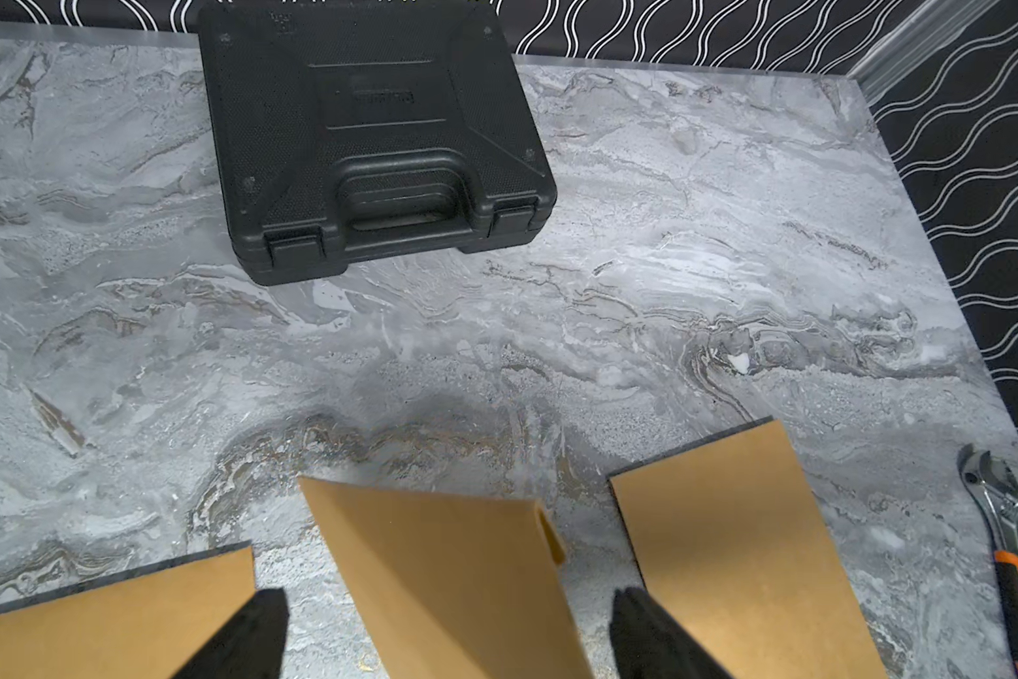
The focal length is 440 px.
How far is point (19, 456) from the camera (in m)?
0.267
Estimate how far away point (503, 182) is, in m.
0.312
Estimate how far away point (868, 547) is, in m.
0.369
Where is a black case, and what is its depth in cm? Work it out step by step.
Position in the image: (377, 144)
Opposite edges: (216, 148), (525, 99)
Size in the image = sqrt((525 - 216)^2 + (148 - 99)^2) = 313 px
True size ≈ 22.1 cm
Distance from the camera = focal length * true size / size in the image = 440 * 22.1 / 313 = 31.1 cm
